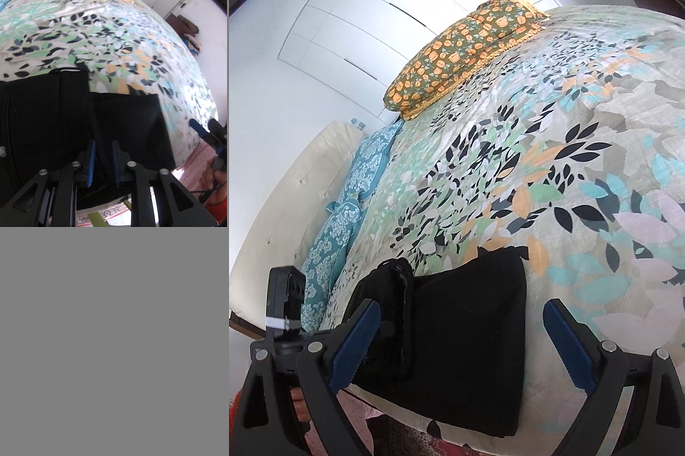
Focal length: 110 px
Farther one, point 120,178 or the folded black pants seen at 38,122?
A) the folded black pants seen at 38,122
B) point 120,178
A
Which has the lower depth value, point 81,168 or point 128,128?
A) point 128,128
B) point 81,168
B
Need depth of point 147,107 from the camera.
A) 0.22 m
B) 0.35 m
A
